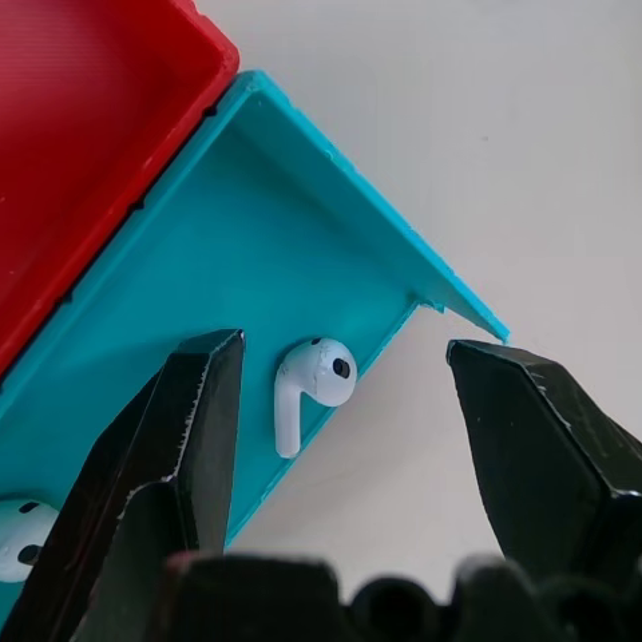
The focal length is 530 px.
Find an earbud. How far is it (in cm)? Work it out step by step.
Location: (310, 385)
Opposite edges: (274, 423), (344, 346)
Apparent size = √((344 - 274)² + (423 - 346)²) = 104 px
Physical size ≈ 2.4 cm
Distance from the camera = focal length × physical size / apparent size = 530 × 2.4 / 104 = 12.2 cm
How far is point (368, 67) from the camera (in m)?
0.108
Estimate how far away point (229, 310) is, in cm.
10.9
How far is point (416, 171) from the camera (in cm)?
12.1
